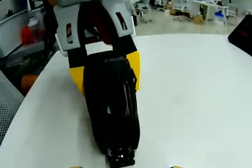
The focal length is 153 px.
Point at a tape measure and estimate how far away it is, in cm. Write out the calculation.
Position in the image: (113, 104)
Edges: (88, 111), (137, 108)
Size in the image = sqrt((137 - 88)^2 + (111 - 108)^2) = 49 px
Real size: about 4.5 cm
Distance from the camera = focal length * real size / size in the image = 153 * 4.5 / 49 = 14.1 cm
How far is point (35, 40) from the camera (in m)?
0.93
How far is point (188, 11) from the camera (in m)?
3.51
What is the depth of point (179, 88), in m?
0.23
